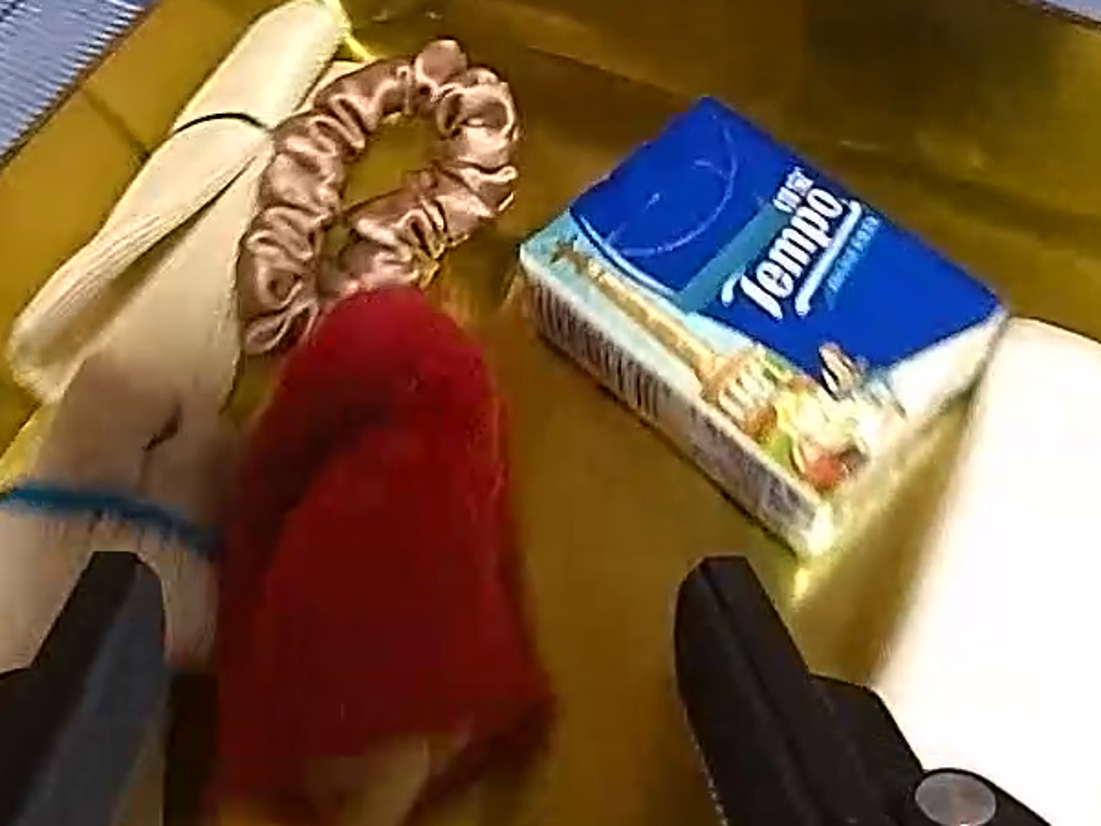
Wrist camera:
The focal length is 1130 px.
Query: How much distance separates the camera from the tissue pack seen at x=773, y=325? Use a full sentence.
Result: The estimated depth of the tissue pack seen at x=773, y=325 from the camera is 0.180 metres.
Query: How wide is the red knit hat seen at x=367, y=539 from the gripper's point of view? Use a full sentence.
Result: The estimated width of the red knit hat seen at x=367, y=539 is 0.047 metres.
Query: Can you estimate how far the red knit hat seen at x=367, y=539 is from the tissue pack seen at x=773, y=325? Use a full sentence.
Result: The actual distance between the tissue pack seen at x=773, y=325 and the red knit hat seen at x=367, y=539 is close to 0.075 metres.
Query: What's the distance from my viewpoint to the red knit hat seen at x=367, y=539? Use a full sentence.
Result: Relative to the camera, the red knit hat seen at x=367, y=539 sits at a depth of 0.168 metres.
